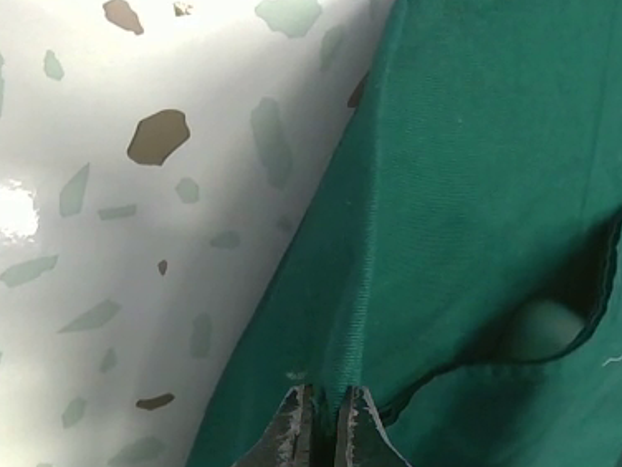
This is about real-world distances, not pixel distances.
Distance, point (162, 14) to point (457, 444)? No need to be exact.
Answer: Close to 258 millimeters.
Tell me the depth offset from point (162, 14) to point (339, 216). No need to be exact.
Answer: Point (339, 216) sits 39 millimeters further back.
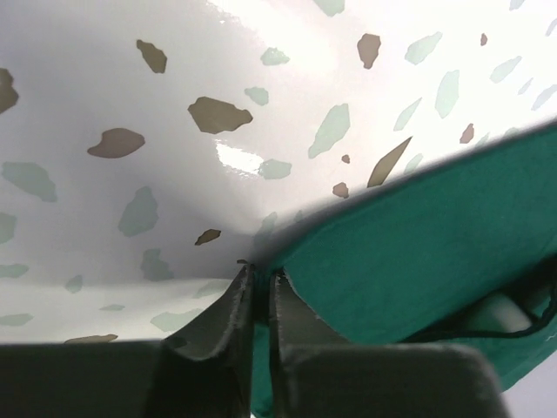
Distance, point (227, 45) to point (487, 78)? No need to be exact.
Answer: Close to 111 millimeters.
Tell me the depth offset from point (227, 45) to point (86, 333). No need to be exact.
Answer: Point (86, 333) sits 43 millimeters further back.
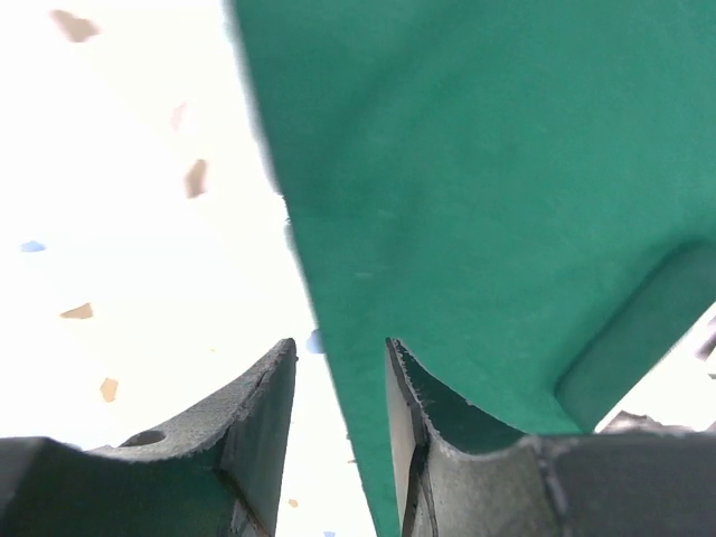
Distance, point (384, 283) to point (418, 228)? No need to be exact.
Answer: Close to 34 millimeters.
Tell me the depth offset from point (418, 228) to point (437, 349). No need to be exact.
Answer: Point (437, 349) sits 47 millimeters further back.
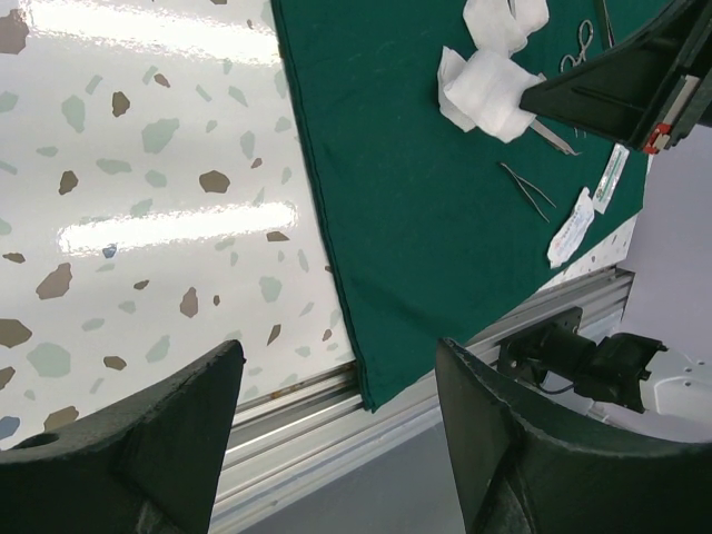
Distance, point (669, 272) to point (332, 362)? No need to be exact.
Answer: Close to 660 millimeters.
